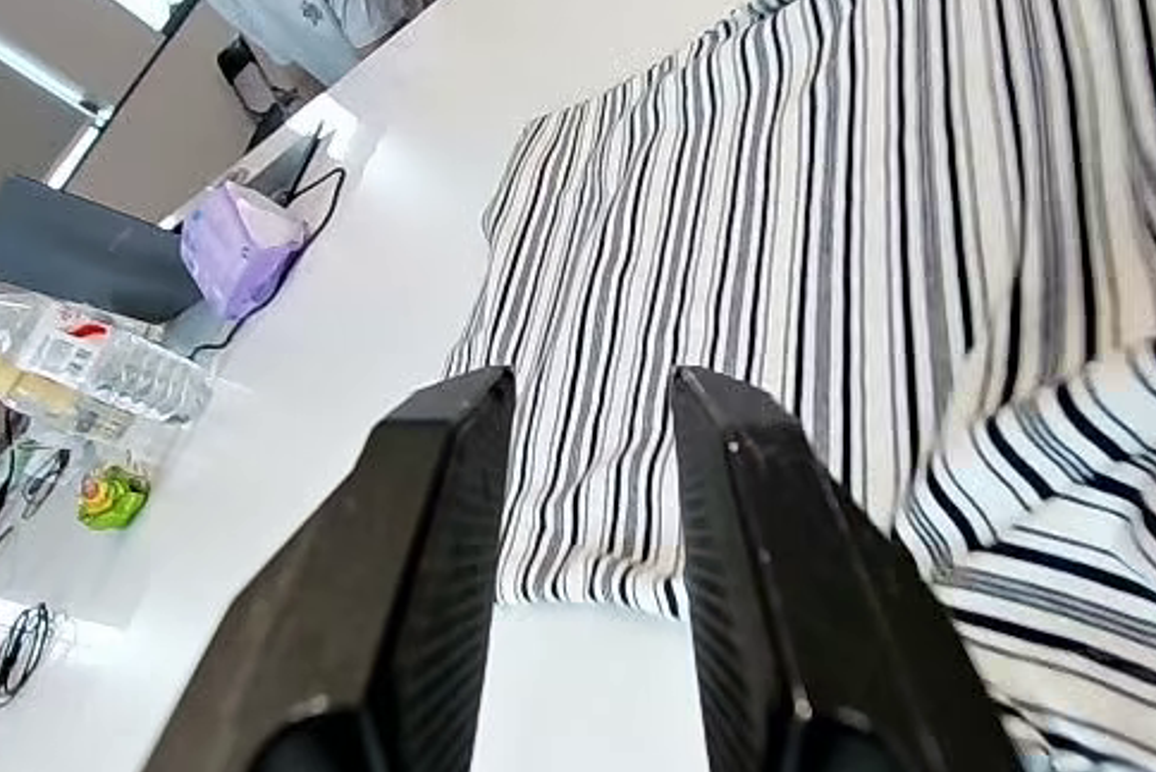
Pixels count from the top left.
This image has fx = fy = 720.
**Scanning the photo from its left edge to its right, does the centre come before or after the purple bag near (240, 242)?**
after

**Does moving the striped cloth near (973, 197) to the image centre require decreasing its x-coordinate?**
yes

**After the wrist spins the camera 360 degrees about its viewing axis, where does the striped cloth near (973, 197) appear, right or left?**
right

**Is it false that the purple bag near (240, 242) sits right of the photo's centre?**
yes

